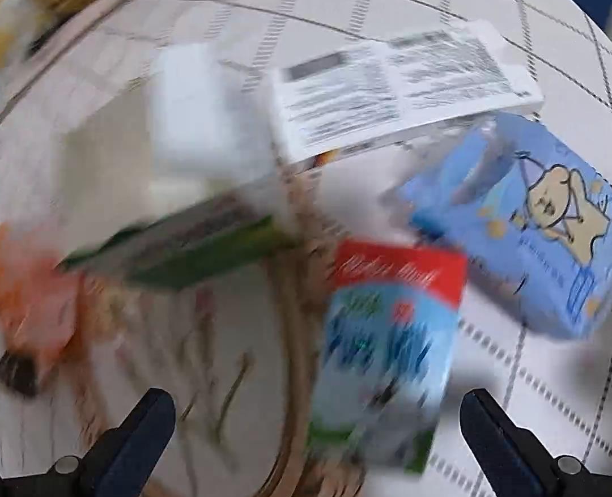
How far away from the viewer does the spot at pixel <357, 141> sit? Approximately 0.158 metres
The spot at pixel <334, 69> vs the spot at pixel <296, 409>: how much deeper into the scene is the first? Approximately 0.035 metres
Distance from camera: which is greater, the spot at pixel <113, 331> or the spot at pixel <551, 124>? The spot at pixel <113, 331>
